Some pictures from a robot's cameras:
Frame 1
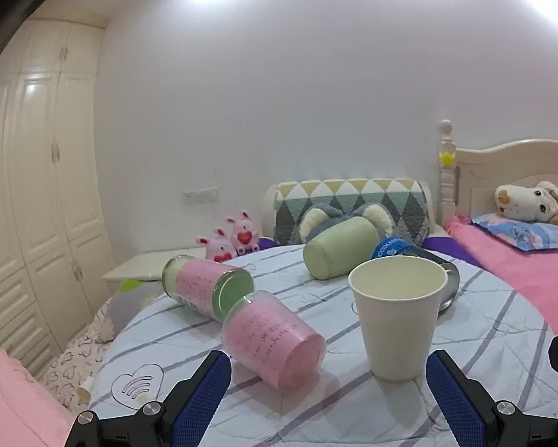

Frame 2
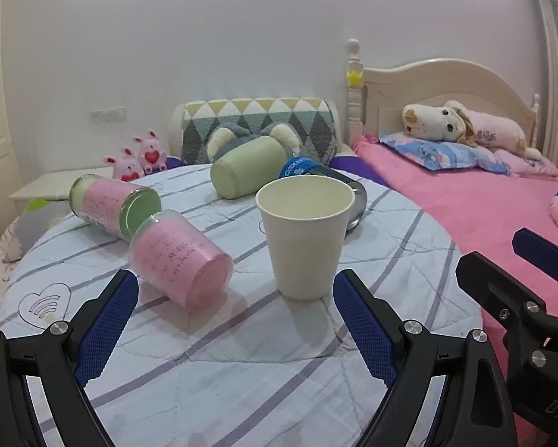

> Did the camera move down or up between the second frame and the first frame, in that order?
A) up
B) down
A
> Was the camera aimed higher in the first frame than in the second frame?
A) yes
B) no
A
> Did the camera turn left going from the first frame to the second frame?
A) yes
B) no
B
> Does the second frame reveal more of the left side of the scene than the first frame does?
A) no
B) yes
A
